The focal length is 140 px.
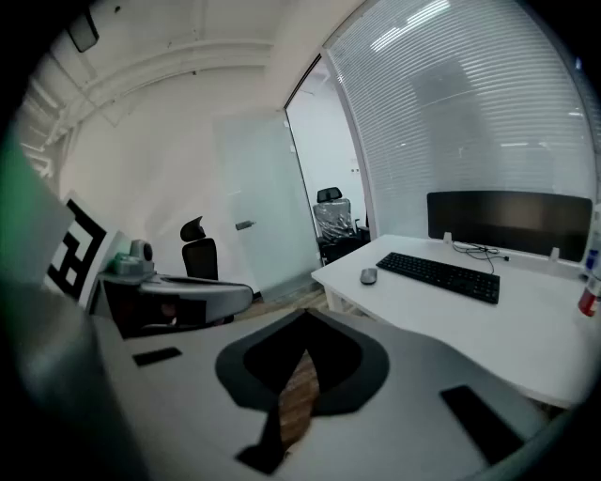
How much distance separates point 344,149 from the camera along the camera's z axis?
2.31m

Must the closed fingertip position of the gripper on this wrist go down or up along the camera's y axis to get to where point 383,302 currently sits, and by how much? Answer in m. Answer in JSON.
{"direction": "down", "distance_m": 0.133}

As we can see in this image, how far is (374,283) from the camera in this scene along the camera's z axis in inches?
18.16

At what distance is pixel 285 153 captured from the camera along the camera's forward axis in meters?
1.56

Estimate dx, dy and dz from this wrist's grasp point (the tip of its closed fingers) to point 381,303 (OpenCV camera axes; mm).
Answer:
(236, 136, 257)

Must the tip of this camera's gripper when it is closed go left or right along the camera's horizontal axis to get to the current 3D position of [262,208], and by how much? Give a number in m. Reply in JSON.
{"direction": "left", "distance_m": 0.457}

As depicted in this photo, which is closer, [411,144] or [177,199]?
[411,144]

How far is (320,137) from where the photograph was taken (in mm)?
2095

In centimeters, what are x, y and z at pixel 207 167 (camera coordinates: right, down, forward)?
(-107.3, -79.8, 130.3)

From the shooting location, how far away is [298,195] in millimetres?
1696

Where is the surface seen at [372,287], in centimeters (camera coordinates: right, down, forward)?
(23.5, 16.6, 44.3)

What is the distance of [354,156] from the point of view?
7.917 feet

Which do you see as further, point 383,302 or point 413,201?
point 413,201

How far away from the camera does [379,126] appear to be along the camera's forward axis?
0.66 meters

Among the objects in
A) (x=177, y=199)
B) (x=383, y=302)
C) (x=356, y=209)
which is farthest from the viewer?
(x=356, y=209)

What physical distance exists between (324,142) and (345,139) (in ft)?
1.69

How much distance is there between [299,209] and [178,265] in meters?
1.59

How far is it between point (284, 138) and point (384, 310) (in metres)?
1.93

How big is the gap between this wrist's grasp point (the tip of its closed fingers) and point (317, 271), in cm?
56.2

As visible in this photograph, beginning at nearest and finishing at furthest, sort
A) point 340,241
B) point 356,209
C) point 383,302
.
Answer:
point 383,302 → point 340,241 → point 356,209

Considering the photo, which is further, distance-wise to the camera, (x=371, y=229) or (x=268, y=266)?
(x=268, y=266)

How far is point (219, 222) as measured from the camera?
1.43 m

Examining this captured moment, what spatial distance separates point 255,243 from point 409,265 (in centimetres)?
146.5

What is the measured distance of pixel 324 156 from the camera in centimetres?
215.5

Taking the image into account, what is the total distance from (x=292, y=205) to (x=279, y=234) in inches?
15.21

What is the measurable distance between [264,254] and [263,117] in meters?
1.69

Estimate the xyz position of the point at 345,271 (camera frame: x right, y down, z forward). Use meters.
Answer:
(0.183, 0.139, 0.600)
